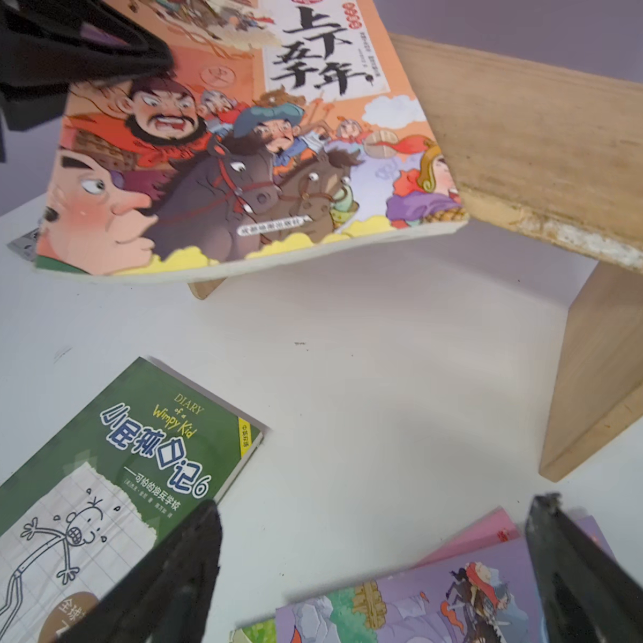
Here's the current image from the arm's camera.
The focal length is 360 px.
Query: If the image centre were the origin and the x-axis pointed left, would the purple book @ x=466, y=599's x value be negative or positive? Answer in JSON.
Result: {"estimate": "negative"}
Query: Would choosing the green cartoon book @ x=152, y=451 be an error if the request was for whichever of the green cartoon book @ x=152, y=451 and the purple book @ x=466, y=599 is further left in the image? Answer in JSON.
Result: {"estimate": "no"}
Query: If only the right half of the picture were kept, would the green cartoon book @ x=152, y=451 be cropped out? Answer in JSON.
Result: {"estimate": "yes"}
